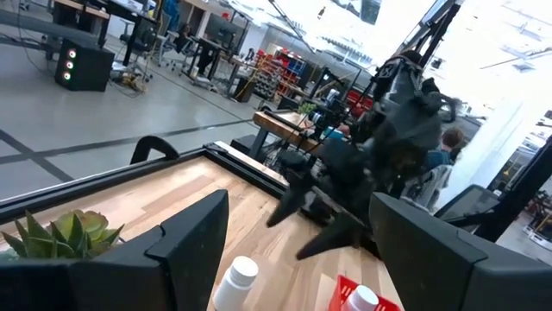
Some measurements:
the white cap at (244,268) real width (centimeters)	3.4
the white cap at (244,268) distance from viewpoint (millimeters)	360
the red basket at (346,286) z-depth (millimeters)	457
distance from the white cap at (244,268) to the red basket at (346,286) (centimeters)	19.6
